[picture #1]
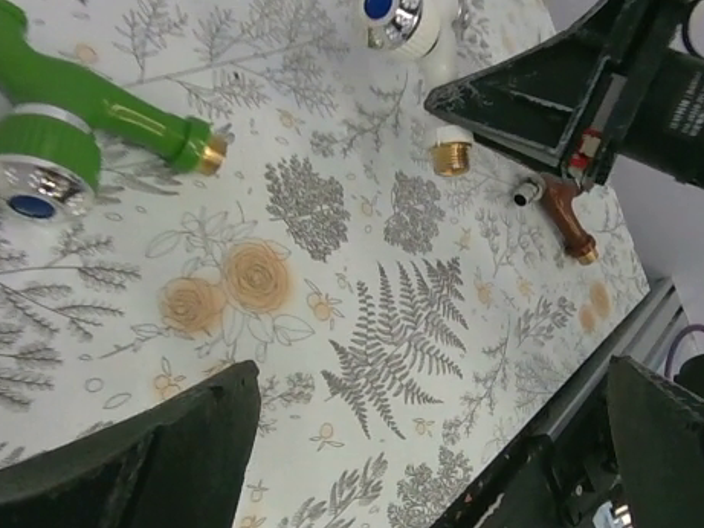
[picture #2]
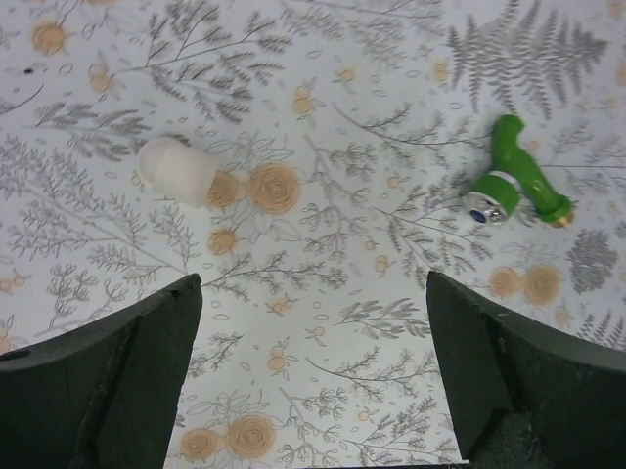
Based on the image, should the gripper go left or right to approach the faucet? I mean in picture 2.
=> Right.
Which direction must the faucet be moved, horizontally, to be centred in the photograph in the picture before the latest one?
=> Right.
